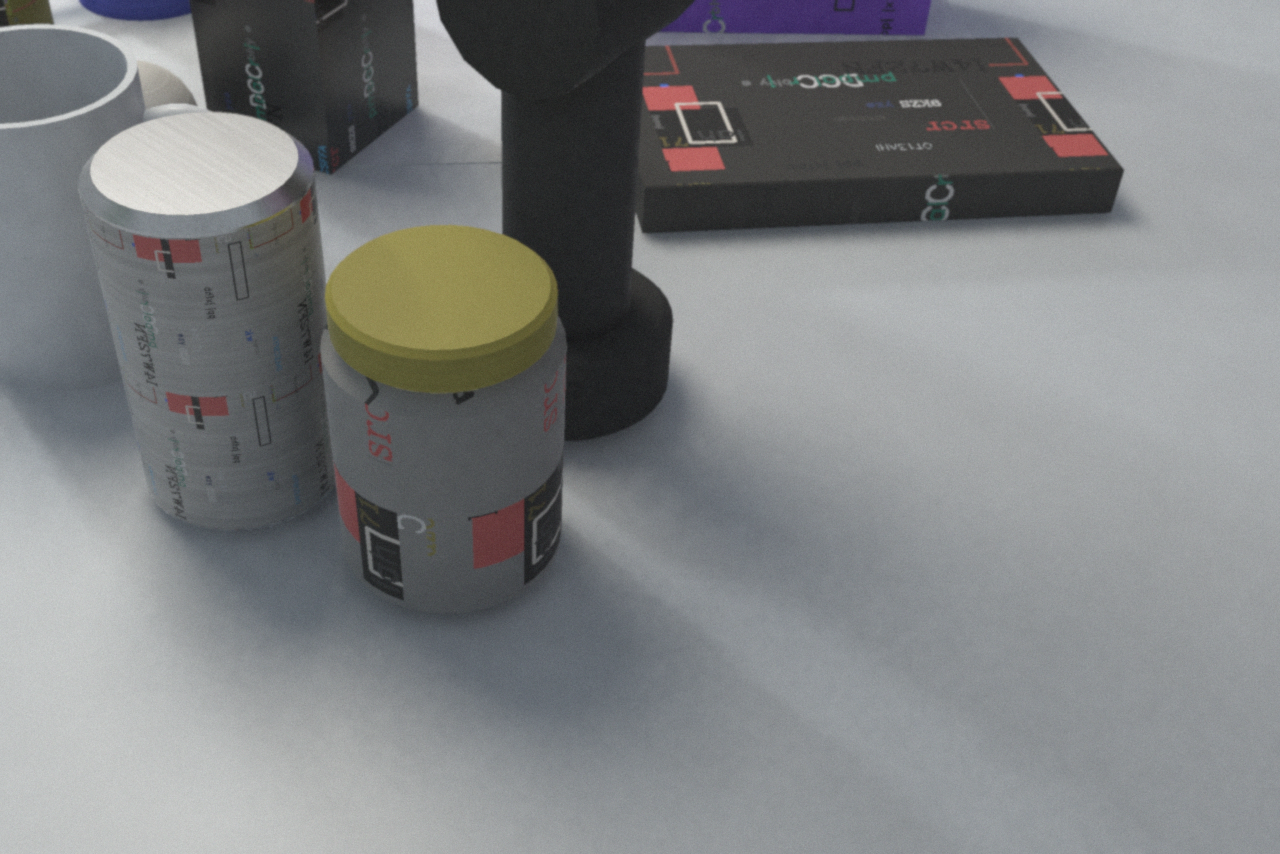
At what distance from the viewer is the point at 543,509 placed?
43.4cm

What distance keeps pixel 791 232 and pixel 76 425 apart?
1.000 feet

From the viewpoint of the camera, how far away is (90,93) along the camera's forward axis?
518mm

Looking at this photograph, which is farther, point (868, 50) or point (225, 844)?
point (868, 50)

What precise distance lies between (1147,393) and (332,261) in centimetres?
33.1

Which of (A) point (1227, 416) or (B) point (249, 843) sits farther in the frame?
(A) point (1227, 416)

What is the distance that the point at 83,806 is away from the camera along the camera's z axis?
387 mm

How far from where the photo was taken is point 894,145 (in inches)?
25.20

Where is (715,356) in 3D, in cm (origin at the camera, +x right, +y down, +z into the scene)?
(2.9, -2.7, 55.5)

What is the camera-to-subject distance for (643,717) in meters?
0.420

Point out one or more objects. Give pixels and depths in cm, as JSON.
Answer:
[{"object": "can", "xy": [216, 313], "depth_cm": 40.8}]

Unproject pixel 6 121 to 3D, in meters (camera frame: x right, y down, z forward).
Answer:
(-0.231, -0.111, 0.519)

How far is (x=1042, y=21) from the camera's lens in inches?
31.83

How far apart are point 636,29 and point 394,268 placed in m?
0.102

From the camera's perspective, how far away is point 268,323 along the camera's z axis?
41.8 cm

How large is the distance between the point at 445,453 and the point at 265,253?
77mm

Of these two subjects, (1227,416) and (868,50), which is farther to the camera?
(868,50)

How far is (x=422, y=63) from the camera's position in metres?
0.727
